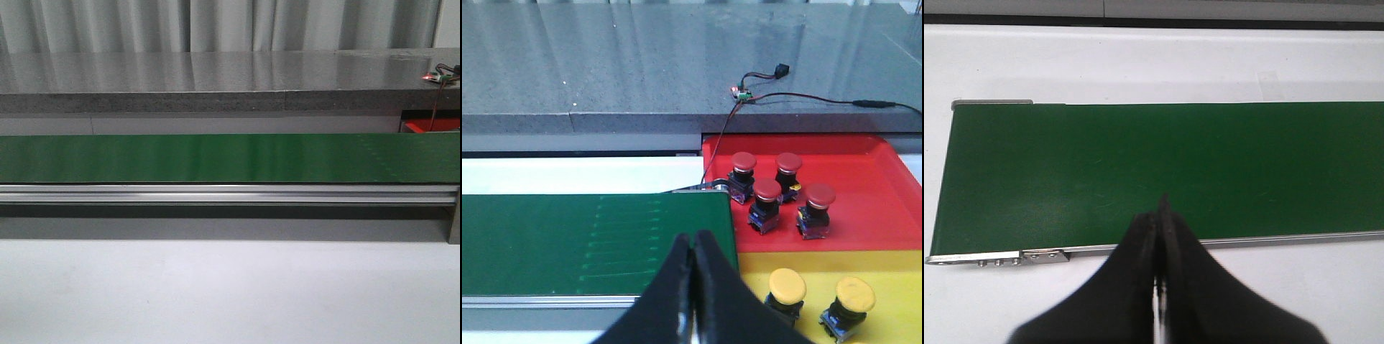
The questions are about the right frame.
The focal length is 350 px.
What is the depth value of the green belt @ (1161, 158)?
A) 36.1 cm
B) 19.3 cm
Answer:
A
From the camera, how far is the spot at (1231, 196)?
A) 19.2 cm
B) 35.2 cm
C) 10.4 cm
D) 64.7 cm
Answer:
B
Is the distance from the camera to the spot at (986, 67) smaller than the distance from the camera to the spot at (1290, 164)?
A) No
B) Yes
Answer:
A
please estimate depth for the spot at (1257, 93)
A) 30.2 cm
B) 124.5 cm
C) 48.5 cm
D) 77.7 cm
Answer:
C
